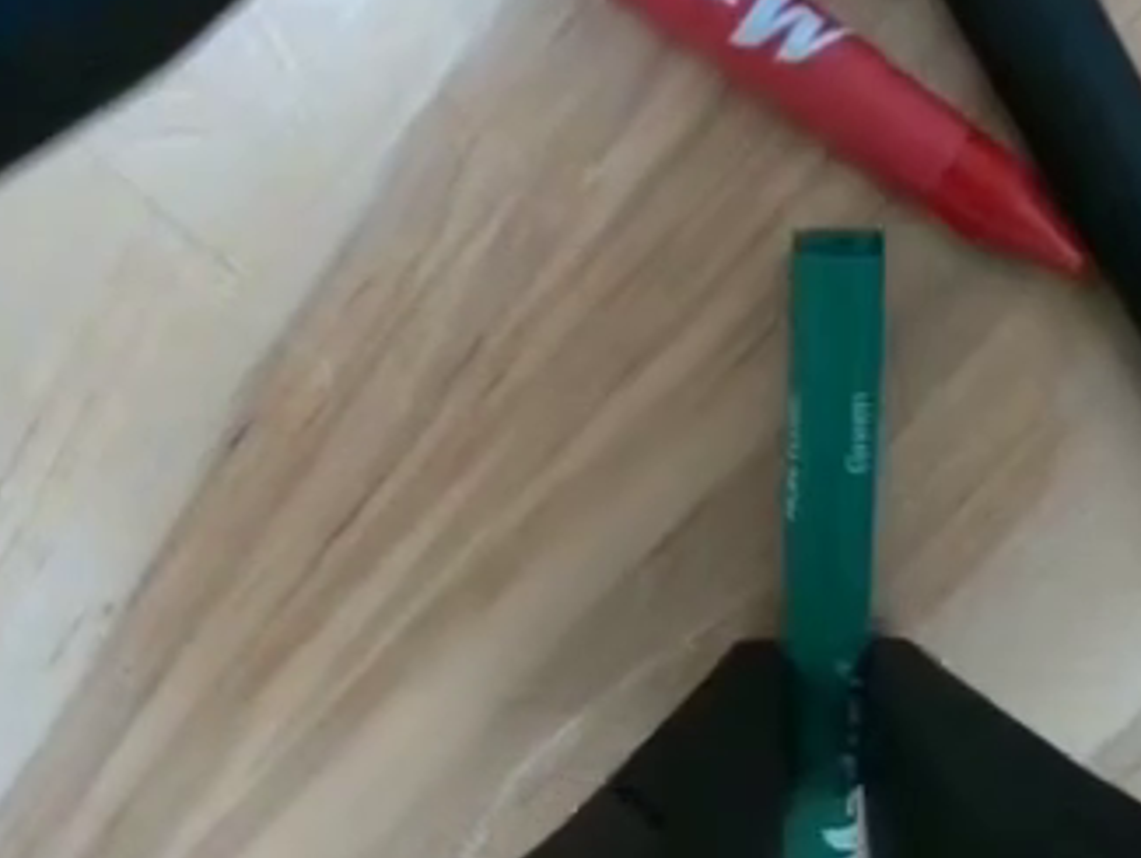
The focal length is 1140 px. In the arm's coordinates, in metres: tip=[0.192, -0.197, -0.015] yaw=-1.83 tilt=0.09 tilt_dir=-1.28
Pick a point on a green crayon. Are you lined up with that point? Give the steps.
Green crayon: at (820, 527)
Going straight down, the gripper lands at: (830, 699)
Error right in the image: about -0.003 m
Error up in the image: about 0.020 m
Image right, in the arm's axes = (cos(yaw), sin(yaw)) = (cos(-1.83), sin(-1.83)) = (-0.256, -0.967)
Image up, in the arm's axes = (-sin(yaw), cos(yaw)) = (0.967, -0.256)
Move = error right * image right + error up * image up = -0.003 * (-0.256, -0.967) + 0.020 * (0.967, -0.256) = (0.020, -0.002) m
New position = tip + move = (0.192, -0.197) + (0.020, -0.002) = (0.212, -0.199) m
Length of the move = sqrt(0.020^2 + (-0.002)^2) = 0.02010 m
Lined up (within 0.02 m)? 0.02010 >= 0.02, so no
